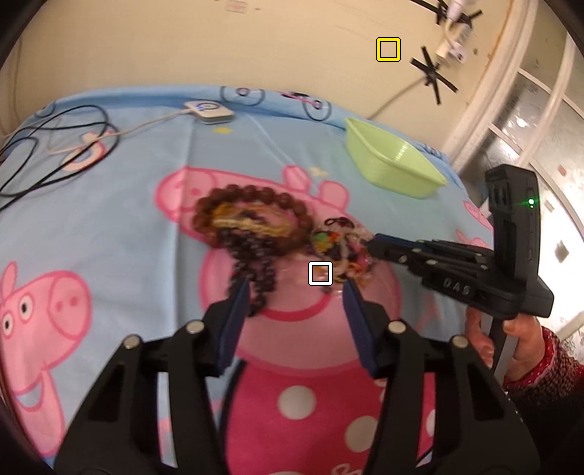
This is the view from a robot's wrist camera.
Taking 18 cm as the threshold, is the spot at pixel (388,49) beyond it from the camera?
Yes
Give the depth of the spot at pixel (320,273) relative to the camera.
18.3 cm
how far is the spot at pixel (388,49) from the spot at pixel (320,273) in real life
52.6 cm
